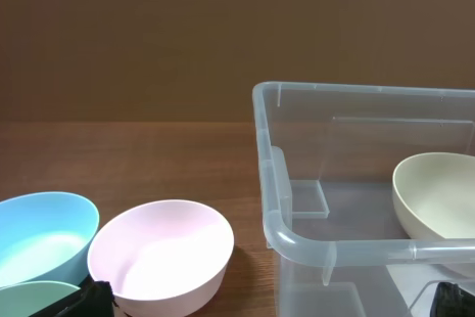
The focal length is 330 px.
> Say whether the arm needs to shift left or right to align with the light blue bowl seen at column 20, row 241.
Left
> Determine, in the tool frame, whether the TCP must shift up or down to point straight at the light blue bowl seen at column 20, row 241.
Down
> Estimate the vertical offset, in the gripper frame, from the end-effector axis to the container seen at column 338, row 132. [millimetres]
Down: 55 mm
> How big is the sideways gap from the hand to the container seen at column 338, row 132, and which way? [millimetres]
Right: 79 mm
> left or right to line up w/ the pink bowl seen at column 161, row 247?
Left
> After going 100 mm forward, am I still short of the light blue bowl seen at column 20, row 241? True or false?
True
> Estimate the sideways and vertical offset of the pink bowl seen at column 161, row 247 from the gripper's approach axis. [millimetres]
Left: 112 mm, then down: 133 mm
